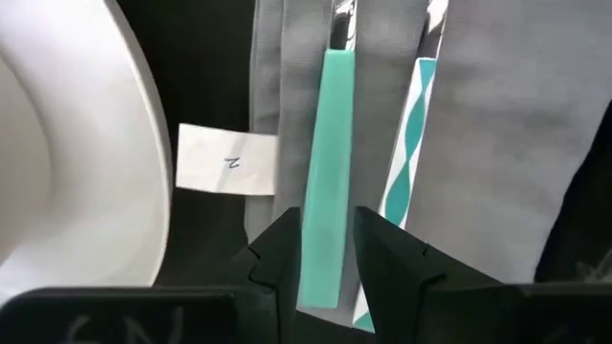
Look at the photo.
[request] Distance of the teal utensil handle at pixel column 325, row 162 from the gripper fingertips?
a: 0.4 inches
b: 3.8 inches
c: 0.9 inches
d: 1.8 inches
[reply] c: 0.9 inches
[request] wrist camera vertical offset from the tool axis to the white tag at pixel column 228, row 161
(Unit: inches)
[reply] Up 0.6 inches.
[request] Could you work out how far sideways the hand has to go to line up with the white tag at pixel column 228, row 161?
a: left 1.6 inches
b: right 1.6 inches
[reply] a: left 1.6 inches
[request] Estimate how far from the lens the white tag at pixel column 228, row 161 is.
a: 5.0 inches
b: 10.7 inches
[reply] a: 5.0 inches
